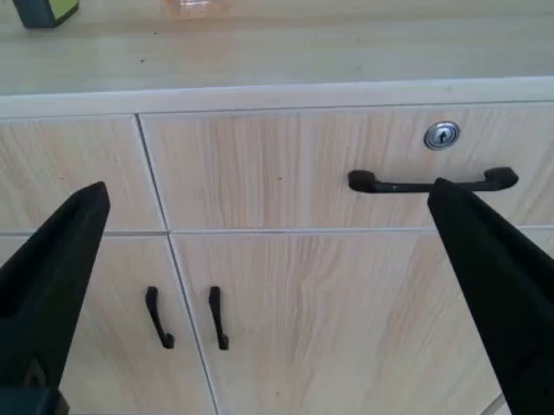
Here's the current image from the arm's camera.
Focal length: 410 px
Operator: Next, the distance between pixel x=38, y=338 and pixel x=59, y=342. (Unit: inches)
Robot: 0.4
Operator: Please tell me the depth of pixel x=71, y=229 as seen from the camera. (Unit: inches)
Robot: 3.8
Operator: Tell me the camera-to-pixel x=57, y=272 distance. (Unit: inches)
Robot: 3.3
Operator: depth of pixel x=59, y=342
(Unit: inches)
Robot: 3.3
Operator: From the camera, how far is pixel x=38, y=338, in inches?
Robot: 2.9
